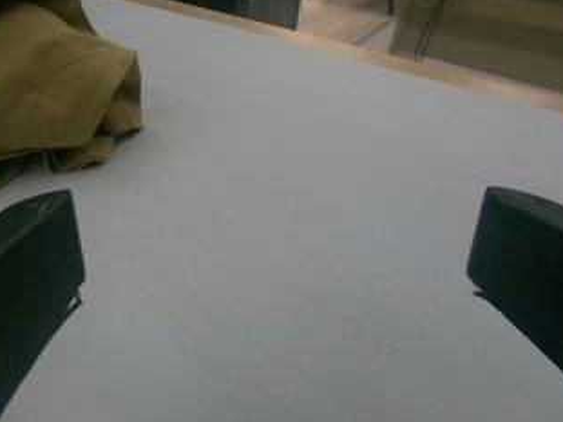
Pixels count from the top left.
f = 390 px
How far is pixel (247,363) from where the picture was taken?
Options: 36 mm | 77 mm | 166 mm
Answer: 166 mm
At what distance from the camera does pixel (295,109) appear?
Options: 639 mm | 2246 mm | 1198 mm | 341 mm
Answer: 341 mm
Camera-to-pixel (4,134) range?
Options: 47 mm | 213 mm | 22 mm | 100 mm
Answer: 213 mm
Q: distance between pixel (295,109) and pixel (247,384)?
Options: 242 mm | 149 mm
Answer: 242 mm
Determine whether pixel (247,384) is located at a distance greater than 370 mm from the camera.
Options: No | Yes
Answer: No
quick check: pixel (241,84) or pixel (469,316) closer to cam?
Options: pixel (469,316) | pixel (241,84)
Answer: pixel (469,316)
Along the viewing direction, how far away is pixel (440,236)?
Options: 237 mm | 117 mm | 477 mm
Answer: 237 mm
